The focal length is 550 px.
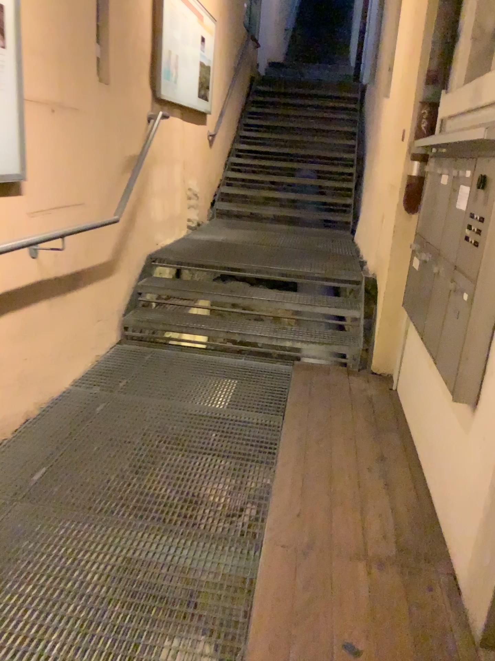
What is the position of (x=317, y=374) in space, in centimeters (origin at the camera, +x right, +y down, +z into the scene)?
(45, 32, 346)

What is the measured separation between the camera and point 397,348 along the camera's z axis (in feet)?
10.8

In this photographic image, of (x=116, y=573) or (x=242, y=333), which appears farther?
(x=242, y=333)

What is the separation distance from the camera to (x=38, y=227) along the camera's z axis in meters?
2.61

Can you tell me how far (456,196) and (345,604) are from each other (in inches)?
57.6

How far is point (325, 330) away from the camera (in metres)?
3.73

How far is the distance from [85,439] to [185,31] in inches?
142

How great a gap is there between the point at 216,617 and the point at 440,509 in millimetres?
969

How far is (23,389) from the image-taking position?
2.55 meters

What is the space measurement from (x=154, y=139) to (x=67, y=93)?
1467 millimetres

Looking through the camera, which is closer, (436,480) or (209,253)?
(436,480)

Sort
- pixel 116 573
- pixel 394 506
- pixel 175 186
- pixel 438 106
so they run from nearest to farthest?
pixel 116 573
pixel 394 506
pixel 438 106
pixel 175 186

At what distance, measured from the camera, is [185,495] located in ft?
7.17

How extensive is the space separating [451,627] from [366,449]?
3.41 ft

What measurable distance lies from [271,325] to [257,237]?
1.31 metres

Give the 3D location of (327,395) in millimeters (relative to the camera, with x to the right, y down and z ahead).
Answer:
(473, 419, 3189)

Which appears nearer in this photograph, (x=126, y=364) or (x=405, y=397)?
(x=405, y=397)

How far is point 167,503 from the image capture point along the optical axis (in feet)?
6.98

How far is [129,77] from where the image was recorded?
3.57 m

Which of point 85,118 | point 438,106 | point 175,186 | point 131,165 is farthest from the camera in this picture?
point 175,186

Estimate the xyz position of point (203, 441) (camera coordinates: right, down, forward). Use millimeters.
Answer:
(-203, 560, 2588)

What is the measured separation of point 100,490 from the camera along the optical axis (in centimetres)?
216

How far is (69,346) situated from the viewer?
3.04m
